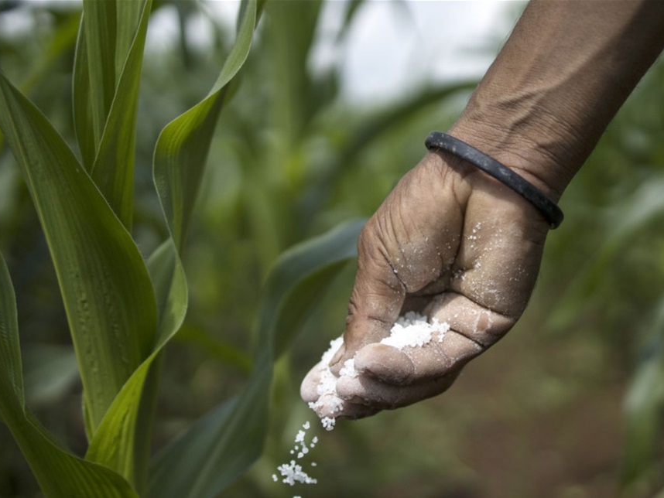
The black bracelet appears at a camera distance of 48 centimeters.
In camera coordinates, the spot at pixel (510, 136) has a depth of 48 centimeters.
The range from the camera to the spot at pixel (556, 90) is 47 centimeters.
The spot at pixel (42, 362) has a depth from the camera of 70 centimeters.
